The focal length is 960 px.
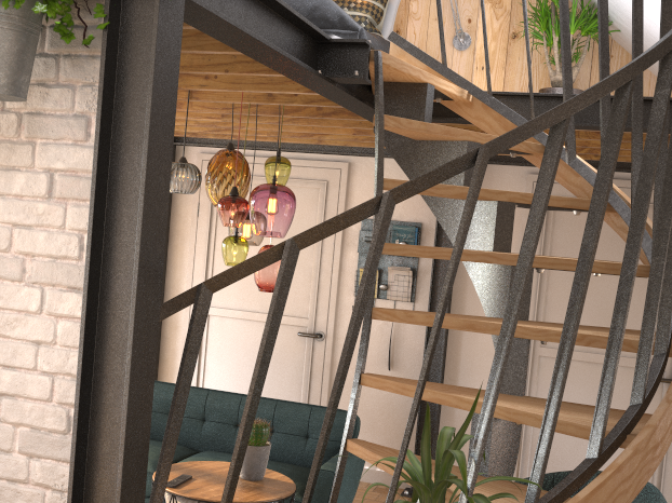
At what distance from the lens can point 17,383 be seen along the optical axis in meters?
2.33

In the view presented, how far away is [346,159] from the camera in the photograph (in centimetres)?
700

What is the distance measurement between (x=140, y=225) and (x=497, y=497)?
1.21 m

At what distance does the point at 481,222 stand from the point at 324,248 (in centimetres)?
342

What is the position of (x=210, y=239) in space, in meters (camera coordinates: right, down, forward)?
(-0.96, -0.09, 7.27)

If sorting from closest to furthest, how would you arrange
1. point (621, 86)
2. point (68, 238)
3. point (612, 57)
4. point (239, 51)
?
point (68, 238) < point (621, 86) < point (239, 51) < point (612, 57)

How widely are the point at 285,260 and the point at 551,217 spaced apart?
4.57m

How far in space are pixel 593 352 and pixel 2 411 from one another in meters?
4.92

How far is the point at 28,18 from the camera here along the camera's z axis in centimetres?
210

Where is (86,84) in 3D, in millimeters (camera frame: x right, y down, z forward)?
(-600, -403, 2279)

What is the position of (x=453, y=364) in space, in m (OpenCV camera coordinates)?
(0.82, 0.80, 6.80)

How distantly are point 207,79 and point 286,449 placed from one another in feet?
7.90

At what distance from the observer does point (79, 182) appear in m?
2.28

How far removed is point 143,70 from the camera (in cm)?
219

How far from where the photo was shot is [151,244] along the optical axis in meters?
2.19

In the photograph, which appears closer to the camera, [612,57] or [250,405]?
[250,405]

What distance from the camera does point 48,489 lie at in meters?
2.31

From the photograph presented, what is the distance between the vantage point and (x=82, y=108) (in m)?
2.28

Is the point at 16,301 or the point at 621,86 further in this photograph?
the point at 621,86

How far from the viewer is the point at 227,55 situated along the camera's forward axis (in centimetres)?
360

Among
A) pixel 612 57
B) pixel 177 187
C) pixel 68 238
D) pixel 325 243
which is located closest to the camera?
pixel 68 238

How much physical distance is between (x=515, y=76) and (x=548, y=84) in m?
0.22

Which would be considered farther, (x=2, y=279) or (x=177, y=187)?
(x=177, y=187)
